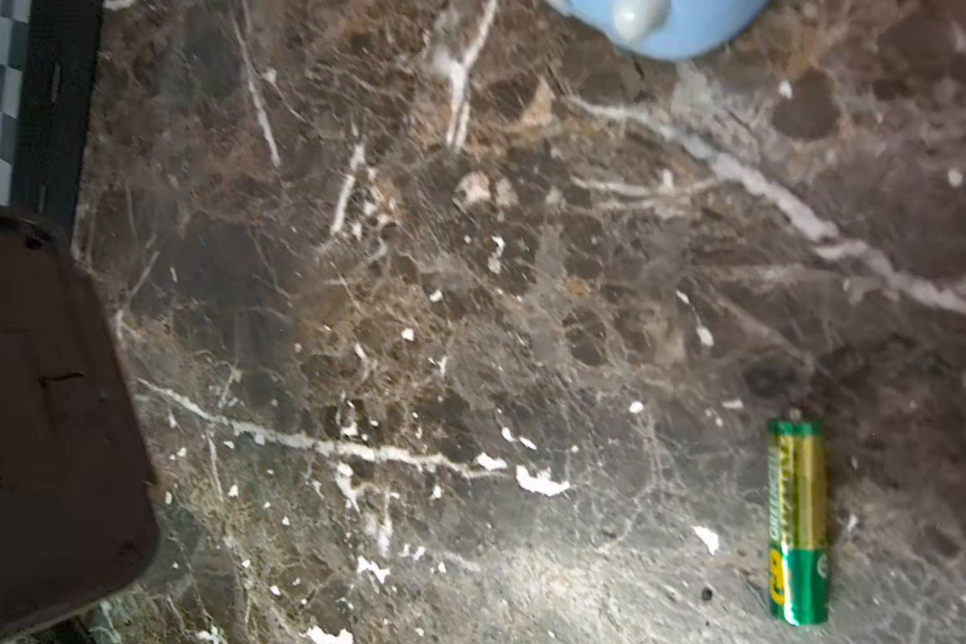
**Question:** How broad is the battery at (797,522) (millimeters)? Tell me briefly.
**Answer:** About 15 mm.

**Question:** So how far away from us is the battery at (797,522) in this picture (millimeters)? Tell me briefly.
**Answer:** 139 mm, roughly.

